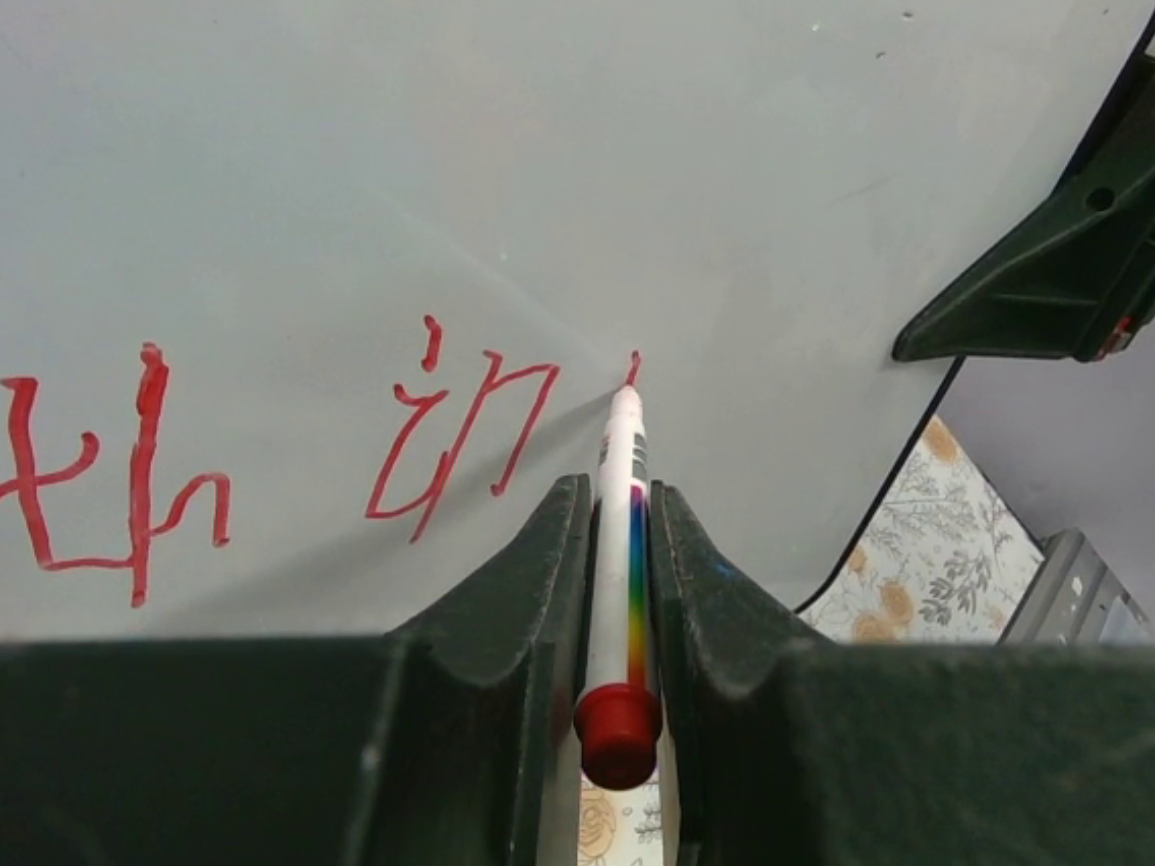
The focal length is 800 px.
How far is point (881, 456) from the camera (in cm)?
32.9
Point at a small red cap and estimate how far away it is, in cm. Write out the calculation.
Position in the image: (619, 718)
Edges: (617, 684), (617, 789)
Apparent size = 789 - 684 = 105 px
Real size ≈ 1.1 cm
Distance from the camera = focal length × real size / apparent size = 800 × 1.1 / 105 = 8.4 cm
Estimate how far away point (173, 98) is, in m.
0.118
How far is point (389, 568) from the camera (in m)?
0.207
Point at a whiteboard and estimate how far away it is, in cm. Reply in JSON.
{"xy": [356, 186], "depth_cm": 14.2}
